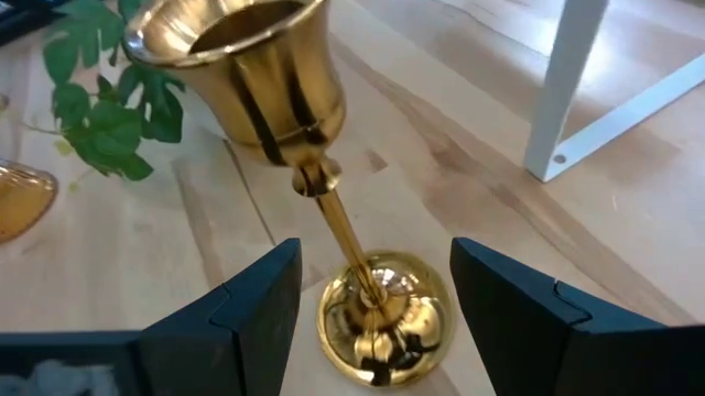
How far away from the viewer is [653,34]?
0.806 feet

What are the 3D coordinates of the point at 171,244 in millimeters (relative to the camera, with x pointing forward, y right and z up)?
(233, -117, -30)

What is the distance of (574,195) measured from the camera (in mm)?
193

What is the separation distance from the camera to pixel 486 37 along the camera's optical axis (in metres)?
0.285

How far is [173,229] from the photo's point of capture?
0.787 feet

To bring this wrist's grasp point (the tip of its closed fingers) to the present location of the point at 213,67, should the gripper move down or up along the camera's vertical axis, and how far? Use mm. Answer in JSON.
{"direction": "up", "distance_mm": 42}

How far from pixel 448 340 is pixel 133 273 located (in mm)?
193

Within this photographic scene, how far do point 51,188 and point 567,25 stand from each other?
36.0 centimetres

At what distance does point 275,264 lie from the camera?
0.085m

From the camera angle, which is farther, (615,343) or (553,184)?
(553,184)

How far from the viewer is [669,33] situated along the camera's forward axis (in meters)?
0.243

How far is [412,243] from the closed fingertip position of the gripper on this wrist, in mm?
91

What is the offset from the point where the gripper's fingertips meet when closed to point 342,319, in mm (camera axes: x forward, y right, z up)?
(70, -15, -42)

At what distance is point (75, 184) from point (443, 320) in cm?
30.1

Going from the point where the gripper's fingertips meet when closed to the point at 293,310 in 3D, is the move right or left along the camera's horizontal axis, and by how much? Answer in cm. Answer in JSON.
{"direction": "left", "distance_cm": 2.6}

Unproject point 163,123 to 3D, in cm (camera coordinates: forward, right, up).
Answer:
(19.6, -10.3, 4.1)

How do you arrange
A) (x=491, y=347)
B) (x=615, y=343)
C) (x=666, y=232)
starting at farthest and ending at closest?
(x=666, y=232) > (x=491, y=347) > (x=615, y=343)

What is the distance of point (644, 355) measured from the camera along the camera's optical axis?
0.047 metres

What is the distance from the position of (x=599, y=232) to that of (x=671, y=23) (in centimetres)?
18.3

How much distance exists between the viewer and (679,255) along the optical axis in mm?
165

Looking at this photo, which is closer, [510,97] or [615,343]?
[615,343]

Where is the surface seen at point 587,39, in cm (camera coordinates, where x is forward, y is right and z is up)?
(12.9, 8.5, 5.8)

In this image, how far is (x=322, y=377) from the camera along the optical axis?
0.167 metres

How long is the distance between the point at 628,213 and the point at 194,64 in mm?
208

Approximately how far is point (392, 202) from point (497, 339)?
13.7cm

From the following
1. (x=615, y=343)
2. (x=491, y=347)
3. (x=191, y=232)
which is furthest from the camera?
(x=191, y=232)

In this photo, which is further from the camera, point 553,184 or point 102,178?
point 102,178
